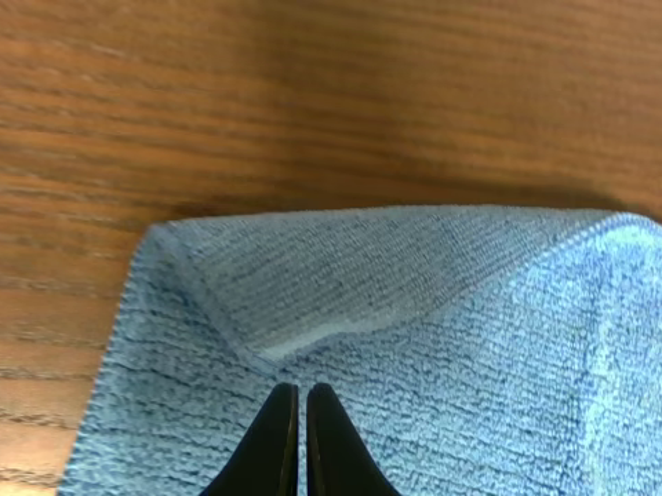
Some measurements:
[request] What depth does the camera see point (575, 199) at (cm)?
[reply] 17
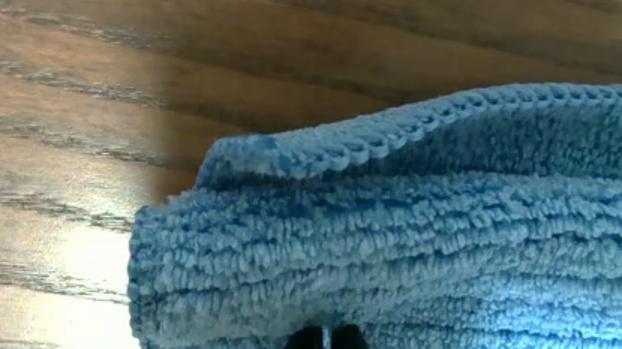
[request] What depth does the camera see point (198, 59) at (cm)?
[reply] 8
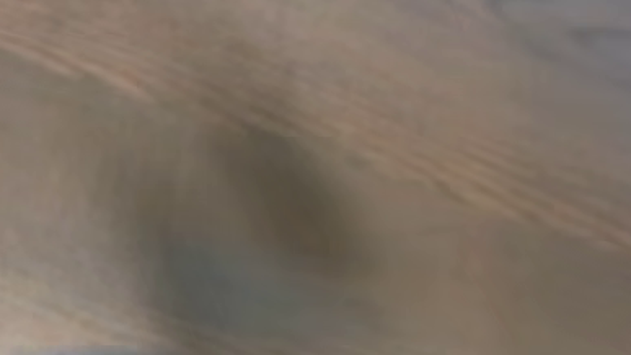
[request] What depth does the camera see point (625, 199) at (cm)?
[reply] 55
